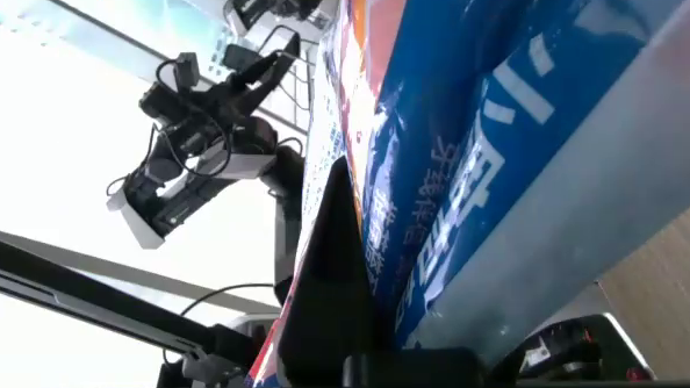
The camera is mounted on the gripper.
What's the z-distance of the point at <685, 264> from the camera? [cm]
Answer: Depth: 34.8 cm.
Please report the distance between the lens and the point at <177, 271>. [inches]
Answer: The depth is 83.6 in.
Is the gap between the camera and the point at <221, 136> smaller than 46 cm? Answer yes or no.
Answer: No.
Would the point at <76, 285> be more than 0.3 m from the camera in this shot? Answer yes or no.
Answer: Yes.
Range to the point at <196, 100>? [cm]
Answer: The point at <196, 100> sits about 60.1 cm away.
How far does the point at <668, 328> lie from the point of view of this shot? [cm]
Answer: 34.0 cm, roughly.
